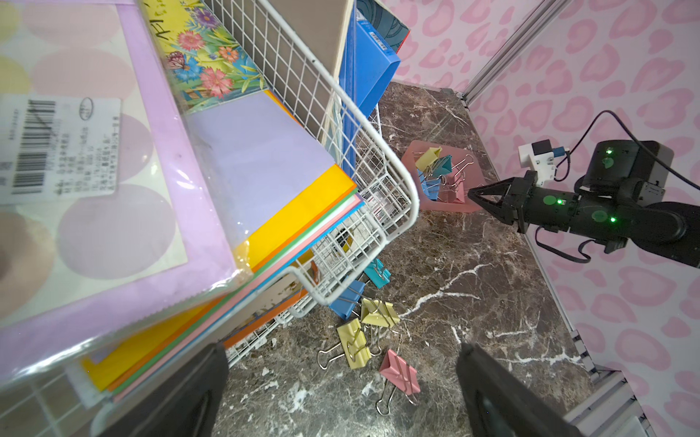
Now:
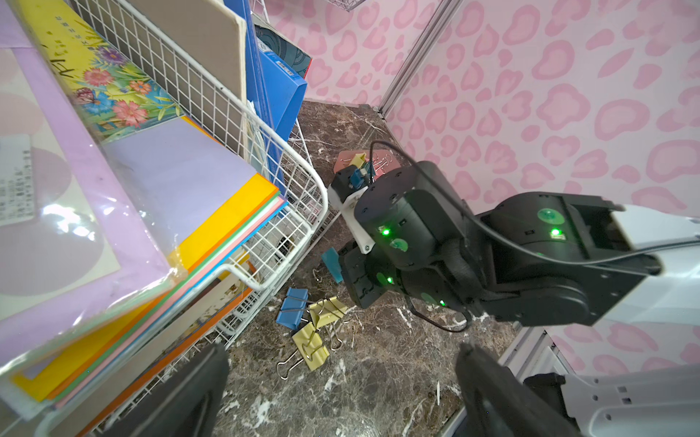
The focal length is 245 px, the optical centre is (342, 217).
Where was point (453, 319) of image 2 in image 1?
[516, 354]
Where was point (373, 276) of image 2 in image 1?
moved
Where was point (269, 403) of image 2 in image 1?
[306, 392]
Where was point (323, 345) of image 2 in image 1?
[366, 347]
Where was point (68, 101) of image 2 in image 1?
[160, 66]
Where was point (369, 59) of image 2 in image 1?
[464, 35]
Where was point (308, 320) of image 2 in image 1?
[358, 315]
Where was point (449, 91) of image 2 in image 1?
[561, 81]
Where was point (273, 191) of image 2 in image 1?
[351, 187]
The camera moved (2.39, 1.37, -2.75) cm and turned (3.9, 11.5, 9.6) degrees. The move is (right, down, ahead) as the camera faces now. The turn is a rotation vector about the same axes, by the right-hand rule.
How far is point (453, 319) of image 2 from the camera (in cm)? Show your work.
Match in image 1: (516, 354)
Lens distortion: small, but non-square pixels can throw off triangulation
Depth by eye ~ 49.6 cm
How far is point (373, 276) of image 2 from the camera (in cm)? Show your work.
Match in image 1: it moved, so can't triangulate
Depth by eye ~ 26.8 cm
